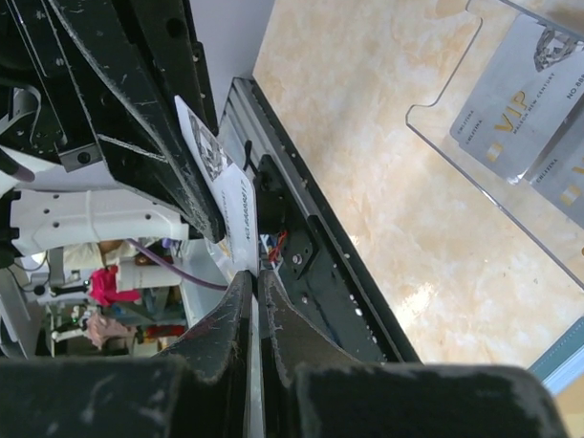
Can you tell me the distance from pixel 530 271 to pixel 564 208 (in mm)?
49

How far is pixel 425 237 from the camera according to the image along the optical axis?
0.375m

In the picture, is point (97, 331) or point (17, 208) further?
point (97, 331)

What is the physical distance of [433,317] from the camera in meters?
0.369

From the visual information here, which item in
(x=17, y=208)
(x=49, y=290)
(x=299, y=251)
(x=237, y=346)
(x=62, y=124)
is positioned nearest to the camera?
(x=237, y=346)

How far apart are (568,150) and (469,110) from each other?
2.58 inches

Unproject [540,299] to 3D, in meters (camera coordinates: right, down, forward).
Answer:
(0.169, 0.055, 0.288)

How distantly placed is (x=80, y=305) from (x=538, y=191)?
133.91 inches

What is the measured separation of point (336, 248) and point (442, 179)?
0.170 metres

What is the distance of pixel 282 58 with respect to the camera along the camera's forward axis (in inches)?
23.78

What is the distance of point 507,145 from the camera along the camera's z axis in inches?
10.67

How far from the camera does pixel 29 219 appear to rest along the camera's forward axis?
434mm

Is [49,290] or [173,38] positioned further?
[49,290]

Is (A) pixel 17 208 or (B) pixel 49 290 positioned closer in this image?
(A) pixel 17 208

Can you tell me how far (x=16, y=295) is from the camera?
78.7cm

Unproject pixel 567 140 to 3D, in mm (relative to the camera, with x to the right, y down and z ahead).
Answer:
(172, -49, 267)

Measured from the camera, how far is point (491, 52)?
0.318m

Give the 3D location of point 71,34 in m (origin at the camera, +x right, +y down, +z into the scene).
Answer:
(-0.080, -0.067, 0.145)

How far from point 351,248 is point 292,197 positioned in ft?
0.425

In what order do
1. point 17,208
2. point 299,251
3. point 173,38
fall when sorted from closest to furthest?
1. point 173,38
2. point 17,208
3. point 299,251

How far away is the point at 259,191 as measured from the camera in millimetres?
626

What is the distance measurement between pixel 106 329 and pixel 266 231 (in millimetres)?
2864

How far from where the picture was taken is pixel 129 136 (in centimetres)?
17.7
